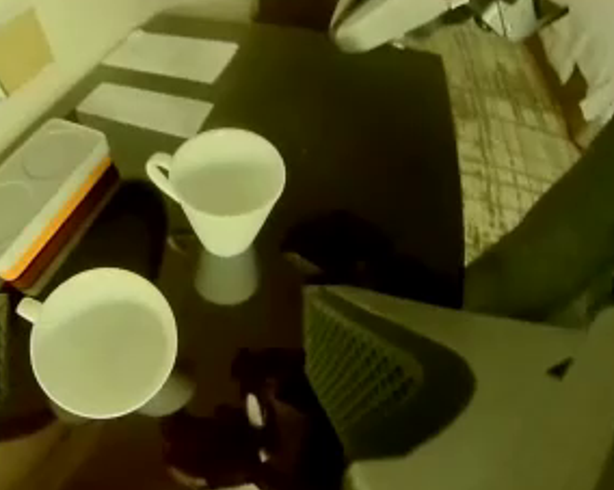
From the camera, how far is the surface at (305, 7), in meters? 1.047
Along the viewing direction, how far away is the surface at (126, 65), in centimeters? 40.8
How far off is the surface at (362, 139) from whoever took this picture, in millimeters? 406
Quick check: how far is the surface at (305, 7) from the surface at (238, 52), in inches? 32.3
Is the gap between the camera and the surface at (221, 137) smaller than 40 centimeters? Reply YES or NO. YES
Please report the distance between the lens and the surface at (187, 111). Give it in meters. 0.381
